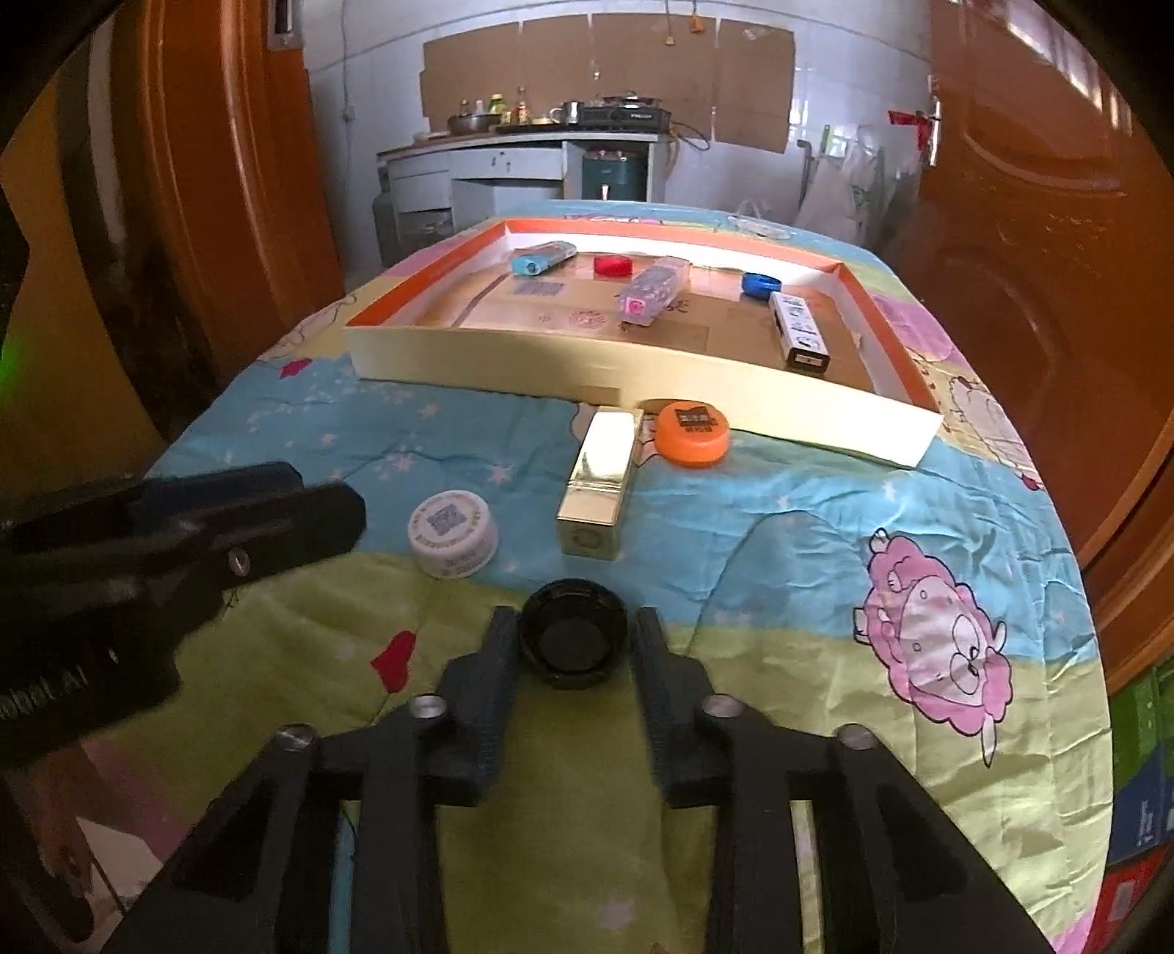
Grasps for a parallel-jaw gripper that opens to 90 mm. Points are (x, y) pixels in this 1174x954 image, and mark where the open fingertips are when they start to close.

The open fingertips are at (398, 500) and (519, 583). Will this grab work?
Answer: Yes

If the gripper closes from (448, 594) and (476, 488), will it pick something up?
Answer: Yes

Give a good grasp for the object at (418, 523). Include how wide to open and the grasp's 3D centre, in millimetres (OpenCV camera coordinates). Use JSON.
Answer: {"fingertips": [[384, 564], [522, 511]], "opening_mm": 51, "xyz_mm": [-43, 12, 150]}

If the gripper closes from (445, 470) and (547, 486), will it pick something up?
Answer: No

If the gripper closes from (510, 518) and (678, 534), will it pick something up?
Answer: Yes

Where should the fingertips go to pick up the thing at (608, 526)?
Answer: [[550, 471], [660, 487]]

